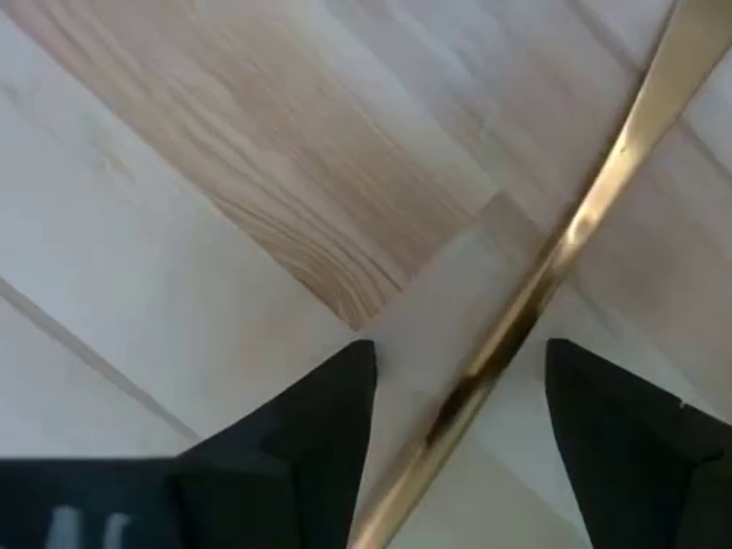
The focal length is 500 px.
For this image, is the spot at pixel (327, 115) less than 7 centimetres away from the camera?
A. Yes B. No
B

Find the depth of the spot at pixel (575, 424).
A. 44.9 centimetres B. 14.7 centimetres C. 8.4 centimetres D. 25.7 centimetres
C

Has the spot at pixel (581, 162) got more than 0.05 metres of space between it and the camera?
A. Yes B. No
A

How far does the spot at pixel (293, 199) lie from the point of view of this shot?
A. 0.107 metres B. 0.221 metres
A

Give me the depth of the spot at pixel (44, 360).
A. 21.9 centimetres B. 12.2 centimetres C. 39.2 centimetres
B

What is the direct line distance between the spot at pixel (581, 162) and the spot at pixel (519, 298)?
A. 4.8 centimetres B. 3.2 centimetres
B

